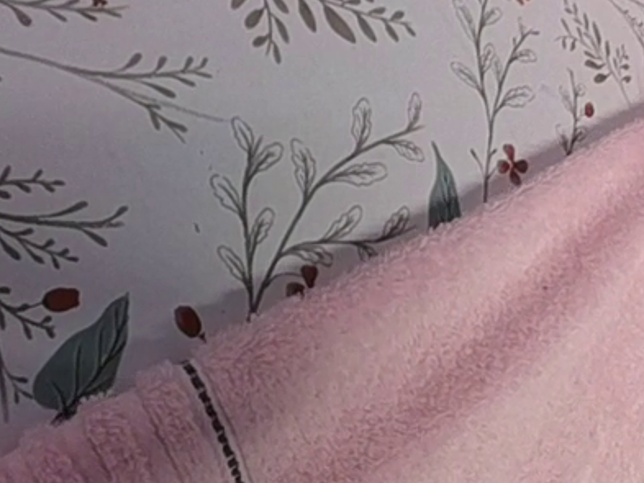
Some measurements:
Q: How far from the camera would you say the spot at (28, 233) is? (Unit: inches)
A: approximately 4.6 in
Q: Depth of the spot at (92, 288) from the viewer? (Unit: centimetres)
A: approximately 12.2 cm
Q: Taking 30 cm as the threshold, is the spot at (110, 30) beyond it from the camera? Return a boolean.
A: false
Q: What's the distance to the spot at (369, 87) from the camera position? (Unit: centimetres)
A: approximately 16.1 cm
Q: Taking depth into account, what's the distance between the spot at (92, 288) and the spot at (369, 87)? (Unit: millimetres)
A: approximately 96 mm
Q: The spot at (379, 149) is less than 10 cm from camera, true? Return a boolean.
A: false
